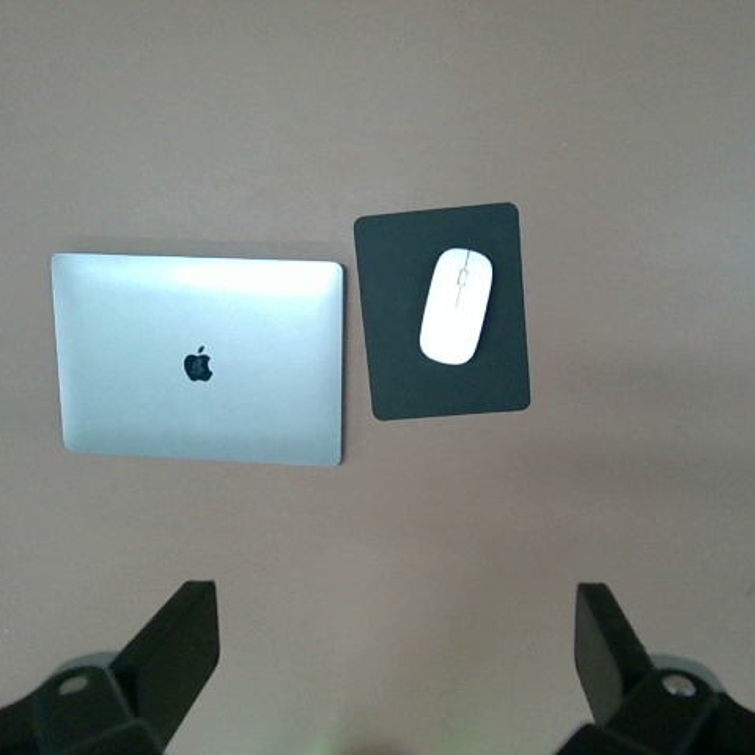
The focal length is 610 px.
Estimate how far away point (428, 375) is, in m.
0.631
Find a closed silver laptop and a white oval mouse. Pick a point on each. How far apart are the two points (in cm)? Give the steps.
Closed silver laptop: at (202, 359), depth ≈ 63.1 cm
White oval mouse: at (458, 305), depth ≈ 59.4 cm
Offset across the image ≈ 26.9 cm
Depth offset = 63.1 − 59.4 = 3.7 cm
Total distance = √(offset across the image² + depth offset²) = √(26.9² + 3.7²) = 27.2 cm
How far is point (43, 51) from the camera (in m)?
0.597
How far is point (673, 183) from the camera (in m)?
0.589
